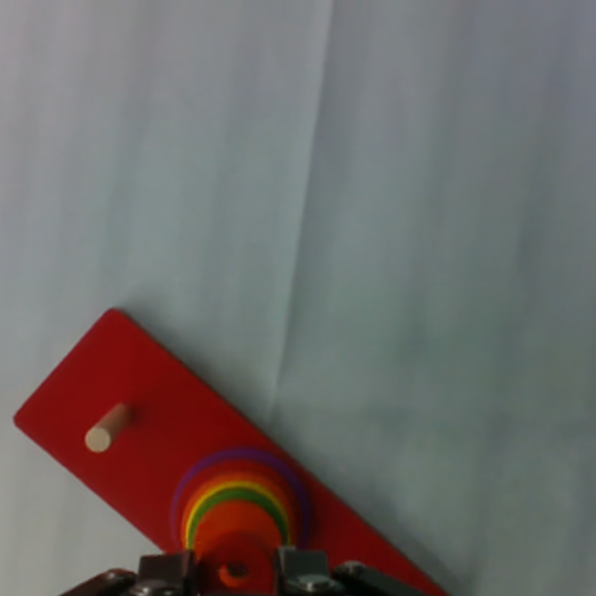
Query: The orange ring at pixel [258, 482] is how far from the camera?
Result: Roughly 30.0 centimeters from the viewpoint.
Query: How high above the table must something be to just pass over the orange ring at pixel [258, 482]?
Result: It reaches 3.5 centimeters.
